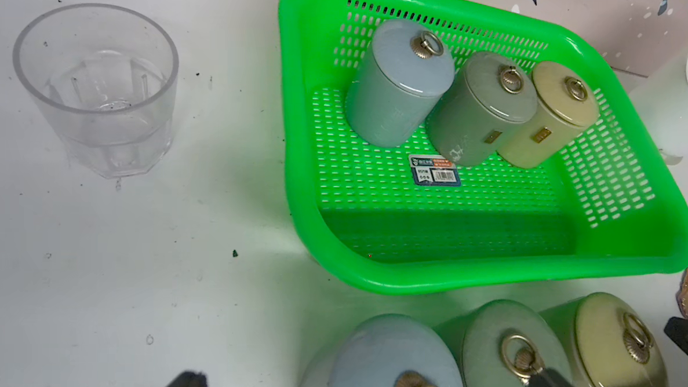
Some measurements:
If someone assumed the green basket near (586, 216) was exactly as large as the grey-green tea canister near (404, 74), would they overestimate or underestimate the size of the green basket near (586, 216)?

Underestimate.

If a sorter got both items wrong, which would it have put in the 'small' bin: the grey-green tea canister near (404, 74) or the green basket near (586, 216)?

The green basket.

Which side of the green basket near (586, 216) do I nudge, left or right, so it ends up closer to the middle of the image?

Right.

